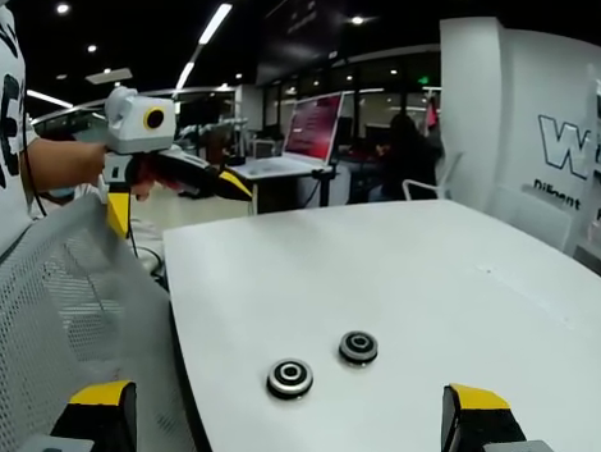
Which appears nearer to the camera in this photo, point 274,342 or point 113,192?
point 113,192

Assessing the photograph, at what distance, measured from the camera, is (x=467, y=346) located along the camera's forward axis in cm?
27.9

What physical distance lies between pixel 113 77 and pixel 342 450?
185.76 inches

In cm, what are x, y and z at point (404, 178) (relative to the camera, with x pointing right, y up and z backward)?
(85.5, 40.2, -209.2)

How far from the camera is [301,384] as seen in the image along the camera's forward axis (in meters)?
0.21

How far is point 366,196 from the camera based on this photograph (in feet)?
7.20

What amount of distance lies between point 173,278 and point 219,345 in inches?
6.97

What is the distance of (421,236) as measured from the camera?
2.139ft

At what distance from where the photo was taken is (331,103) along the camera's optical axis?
76.2cm

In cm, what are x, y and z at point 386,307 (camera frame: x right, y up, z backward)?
(12.5, -11.5, -36.1)

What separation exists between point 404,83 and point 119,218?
394.9 cm

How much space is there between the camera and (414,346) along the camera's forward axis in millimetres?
286

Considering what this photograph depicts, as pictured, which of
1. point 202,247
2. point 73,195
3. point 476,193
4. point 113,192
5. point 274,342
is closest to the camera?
point 113,192

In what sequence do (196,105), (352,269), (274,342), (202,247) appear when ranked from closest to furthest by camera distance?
(274,342), (352,269), (202,247), (196,105)

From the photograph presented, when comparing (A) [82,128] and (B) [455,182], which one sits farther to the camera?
(A) [82,128]

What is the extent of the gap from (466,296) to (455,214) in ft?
2.06

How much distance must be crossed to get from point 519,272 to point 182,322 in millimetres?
710

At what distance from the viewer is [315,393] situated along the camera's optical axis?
0.22 metres

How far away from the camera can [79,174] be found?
259 mm

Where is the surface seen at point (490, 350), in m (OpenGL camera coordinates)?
(0.258, -0.156, -0.268)

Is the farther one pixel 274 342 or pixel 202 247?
pixel 202 247

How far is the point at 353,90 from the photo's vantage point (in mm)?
3947

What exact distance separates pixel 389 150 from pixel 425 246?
173.3 centimetres
